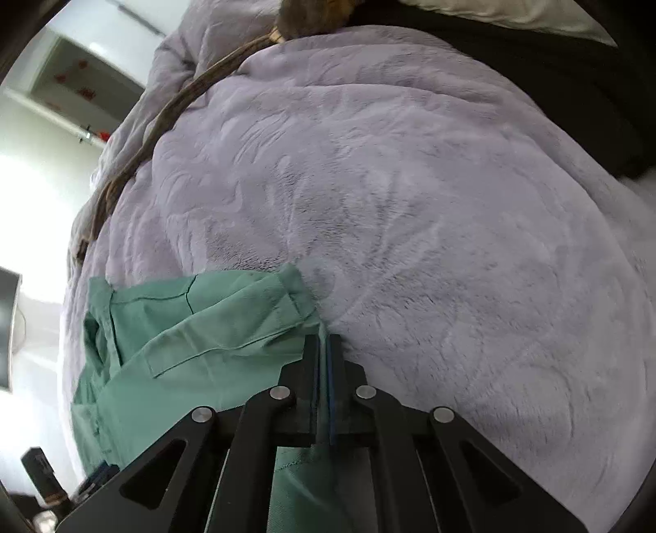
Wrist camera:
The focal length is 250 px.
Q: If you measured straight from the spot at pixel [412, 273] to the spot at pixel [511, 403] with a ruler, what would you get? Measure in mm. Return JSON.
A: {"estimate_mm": 64}
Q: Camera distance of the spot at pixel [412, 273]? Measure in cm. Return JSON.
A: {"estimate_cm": 9.3}
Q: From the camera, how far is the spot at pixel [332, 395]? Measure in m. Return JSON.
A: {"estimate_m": 0.074}
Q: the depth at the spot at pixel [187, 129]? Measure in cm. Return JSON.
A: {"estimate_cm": 26.5}
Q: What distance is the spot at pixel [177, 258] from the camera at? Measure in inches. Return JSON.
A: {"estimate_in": 6.7}
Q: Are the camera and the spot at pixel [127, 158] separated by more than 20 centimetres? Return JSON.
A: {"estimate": true}
